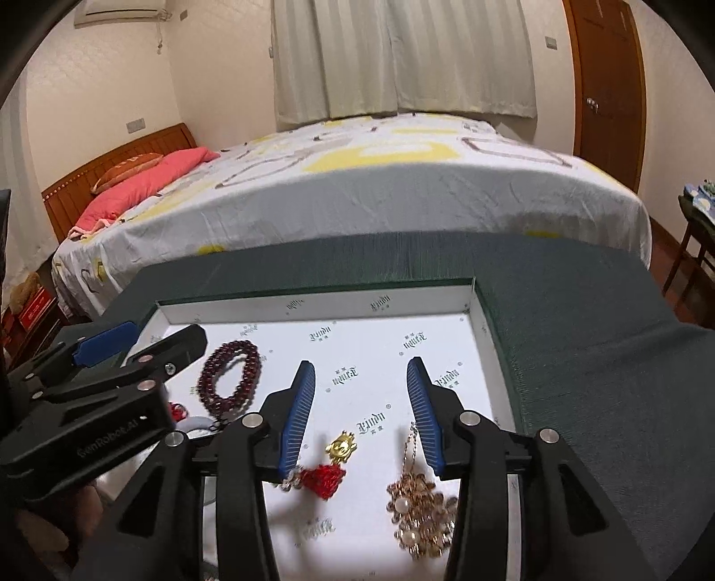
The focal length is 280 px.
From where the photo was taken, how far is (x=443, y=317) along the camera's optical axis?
218 millimetres

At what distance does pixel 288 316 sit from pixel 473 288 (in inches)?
6.22

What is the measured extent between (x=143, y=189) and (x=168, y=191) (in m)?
0.297

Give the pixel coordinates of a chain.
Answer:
[420, 518]

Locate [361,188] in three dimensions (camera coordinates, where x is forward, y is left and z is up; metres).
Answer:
(0.370, 0.000, 0.159)

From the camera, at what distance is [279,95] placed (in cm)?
136.2

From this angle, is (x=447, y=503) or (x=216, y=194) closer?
(x=447, y=503)

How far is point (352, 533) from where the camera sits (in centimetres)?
10.8

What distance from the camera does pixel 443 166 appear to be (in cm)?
33.4

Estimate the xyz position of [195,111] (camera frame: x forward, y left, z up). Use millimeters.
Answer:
(1447, 1279, 1456)

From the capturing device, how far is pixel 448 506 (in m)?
0.100

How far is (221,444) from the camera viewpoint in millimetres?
63

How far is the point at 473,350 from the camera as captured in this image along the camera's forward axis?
189 mm

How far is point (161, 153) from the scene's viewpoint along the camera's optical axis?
1348 millimetres

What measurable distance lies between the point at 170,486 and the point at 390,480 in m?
0.121

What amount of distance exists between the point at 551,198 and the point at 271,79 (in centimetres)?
188.0

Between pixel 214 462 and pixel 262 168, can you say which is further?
pixel 262 168

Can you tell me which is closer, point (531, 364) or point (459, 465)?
point (459, 465)
